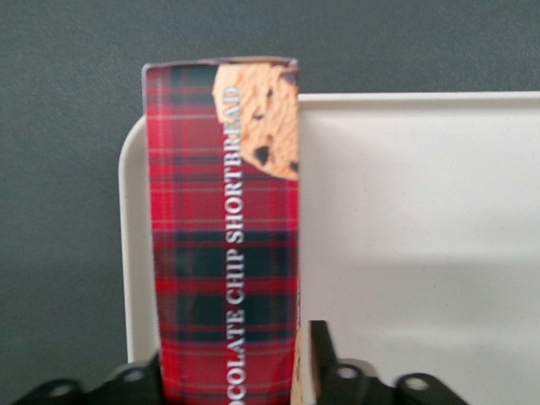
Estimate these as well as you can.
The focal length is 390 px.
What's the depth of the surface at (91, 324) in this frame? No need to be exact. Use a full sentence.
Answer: Looking through the camera, the surface at (91, 324) is about 19 cm away.
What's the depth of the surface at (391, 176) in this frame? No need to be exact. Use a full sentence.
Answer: Looking through the camera, the surface at (391, 176) is about 18 cm away.
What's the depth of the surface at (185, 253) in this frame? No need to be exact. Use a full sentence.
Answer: Looking through the camera, the surface at (185, 253) is about 10 cm away.
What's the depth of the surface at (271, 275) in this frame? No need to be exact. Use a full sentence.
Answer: Looking through the camera, the surface at (271, 275) is about 10 cm away.
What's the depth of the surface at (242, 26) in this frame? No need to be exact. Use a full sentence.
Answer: Looking through the camera, the surface at (242, 26) is about 18 cm away.
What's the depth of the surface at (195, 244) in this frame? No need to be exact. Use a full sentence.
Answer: Looking through the camera, the surface at (195, 244) is about 10 cm away.
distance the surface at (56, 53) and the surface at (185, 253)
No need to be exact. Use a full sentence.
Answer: The surface at (185, 253) lies at a distance from the surface at (56, 53) of about 14 cm.
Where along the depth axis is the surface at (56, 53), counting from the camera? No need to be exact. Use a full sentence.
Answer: The surface at (56, 53) is at a depth of 18 cm.
